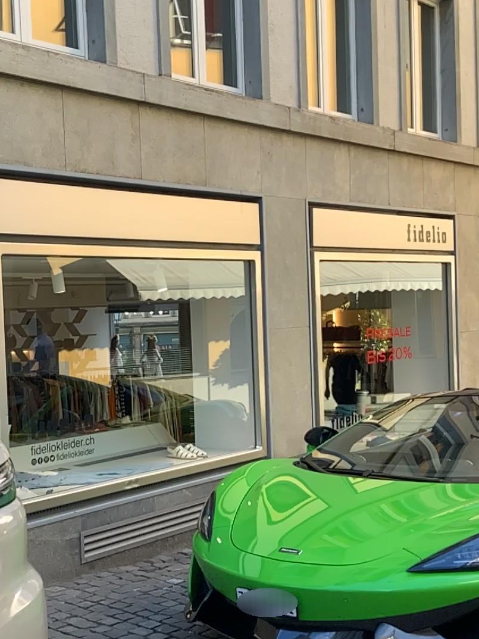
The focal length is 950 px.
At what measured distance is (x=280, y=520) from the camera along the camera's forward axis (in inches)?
168

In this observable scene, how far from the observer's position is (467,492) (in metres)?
4.30

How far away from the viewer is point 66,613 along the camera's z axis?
15.7 feet

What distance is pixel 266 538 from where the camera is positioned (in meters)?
4.14

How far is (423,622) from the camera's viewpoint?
3859mm

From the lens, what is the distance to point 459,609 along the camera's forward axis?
378cm

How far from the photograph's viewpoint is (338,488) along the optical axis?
15.0ft
